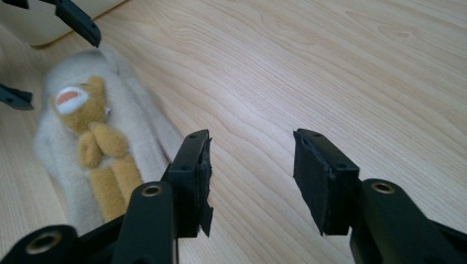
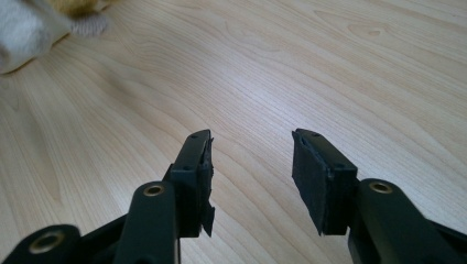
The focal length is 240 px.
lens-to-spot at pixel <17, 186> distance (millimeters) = 219
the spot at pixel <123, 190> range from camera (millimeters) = 194
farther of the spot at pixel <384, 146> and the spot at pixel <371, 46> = spot at pixel <371, 46>
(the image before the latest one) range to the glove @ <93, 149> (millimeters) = 170
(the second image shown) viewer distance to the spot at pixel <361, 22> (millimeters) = 222
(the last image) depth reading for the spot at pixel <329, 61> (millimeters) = 210
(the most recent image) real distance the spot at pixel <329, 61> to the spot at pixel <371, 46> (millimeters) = 38
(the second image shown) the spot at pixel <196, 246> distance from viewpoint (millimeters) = 163
